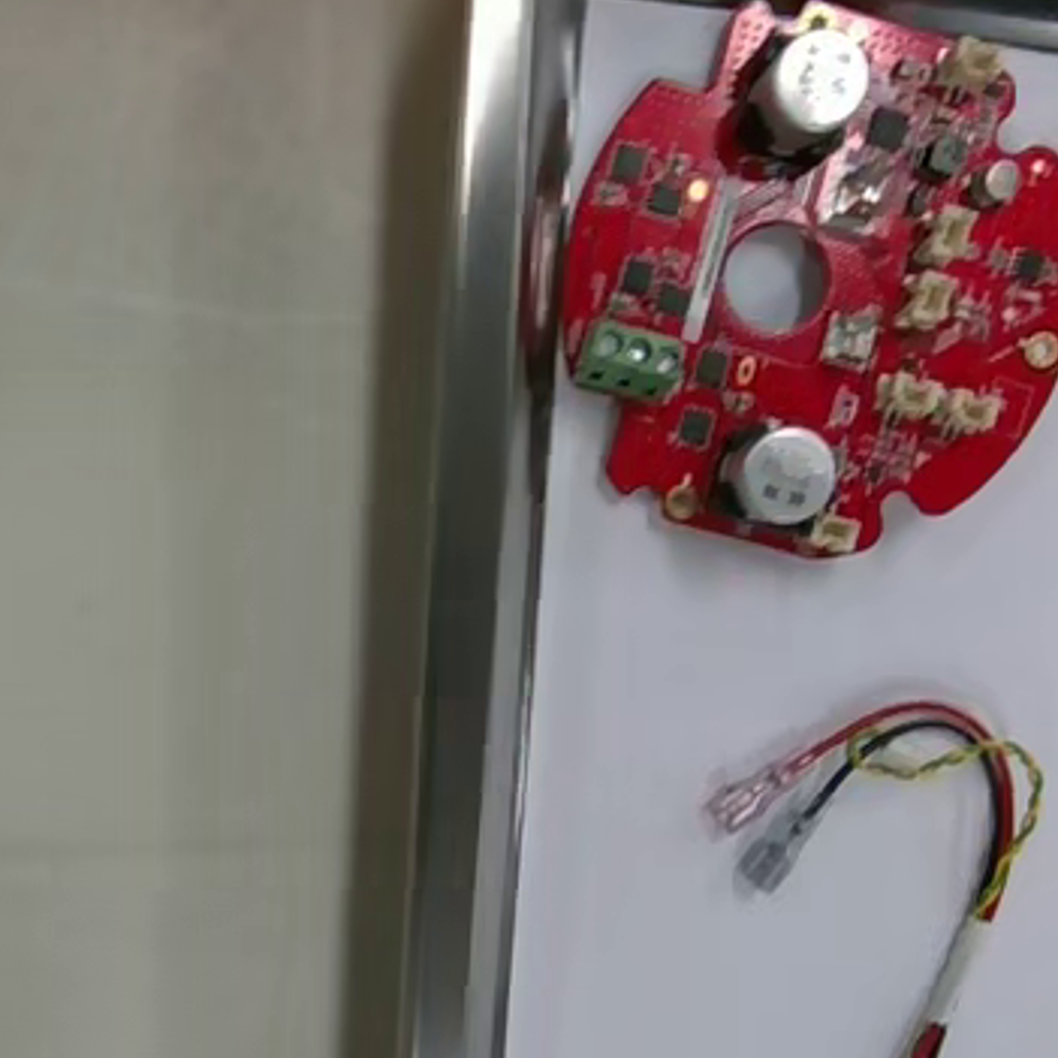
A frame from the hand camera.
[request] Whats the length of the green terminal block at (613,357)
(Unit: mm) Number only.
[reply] 18
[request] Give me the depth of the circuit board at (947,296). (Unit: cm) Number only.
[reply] 21.0
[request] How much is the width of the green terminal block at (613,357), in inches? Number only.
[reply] 0.5
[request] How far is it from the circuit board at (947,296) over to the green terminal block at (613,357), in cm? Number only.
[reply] 6.2
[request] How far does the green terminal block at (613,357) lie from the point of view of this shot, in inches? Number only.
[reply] 8.1
